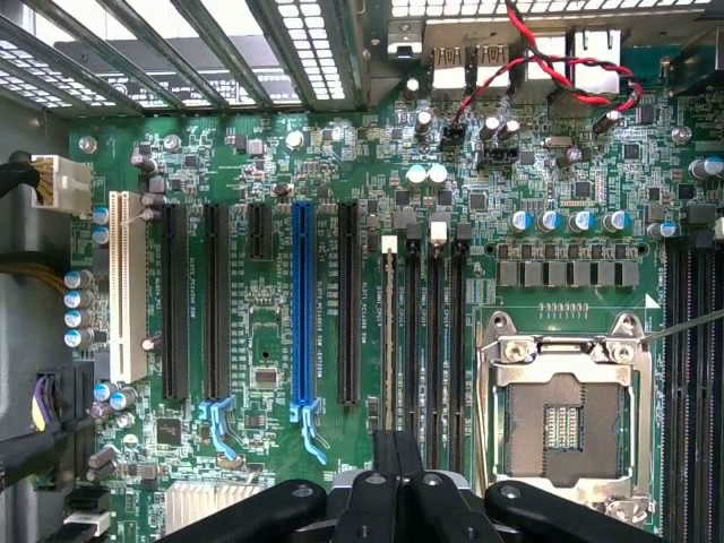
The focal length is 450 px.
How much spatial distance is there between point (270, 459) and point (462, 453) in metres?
0.09

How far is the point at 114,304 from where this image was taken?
0.653ft

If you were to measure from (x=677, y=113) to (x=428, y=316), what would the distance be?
142 mm

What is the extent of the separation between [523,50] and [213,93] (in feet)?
0.43

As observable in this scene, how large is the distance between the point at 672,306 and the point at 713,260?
26 millimetres

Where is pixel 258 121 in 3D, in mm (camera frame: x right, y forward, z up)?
(-48, 208, 73)

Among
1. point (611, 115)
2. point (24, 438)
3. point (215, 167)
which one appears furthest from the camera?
point (215, 167)

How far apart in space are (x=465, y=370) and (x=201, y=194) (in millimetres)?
148

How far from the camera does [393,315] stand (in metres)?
0.20

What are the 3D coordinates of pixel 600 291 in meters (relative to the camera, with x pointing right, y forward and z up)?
(0.107, 0.198, -0.006)

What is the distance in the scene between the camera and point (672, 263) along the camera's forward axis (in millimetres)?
192

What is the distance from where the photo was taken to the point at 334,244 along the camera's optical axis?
0.21m

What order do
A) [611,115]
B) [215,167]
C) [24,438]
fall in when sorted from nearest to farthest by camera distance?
[24,438] < [611,115] < [215,167]

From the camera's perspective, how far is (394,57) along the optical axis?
0.18 metres

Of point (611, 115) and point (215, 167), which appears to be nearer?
point (611, 115)

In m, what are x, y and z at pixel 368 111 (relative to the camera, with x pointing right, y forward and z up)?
(0.003, 0.205, 0.076)

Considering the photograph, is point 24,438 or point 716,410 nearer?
point 24,438

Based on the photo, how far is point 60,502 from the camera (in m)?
0.21

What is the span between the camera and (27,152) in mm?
199

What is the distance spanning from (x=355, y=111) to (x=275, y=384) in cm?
13.3

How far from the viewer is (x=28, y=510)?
20.6cm

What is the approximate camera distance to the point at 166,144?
0.685 ft
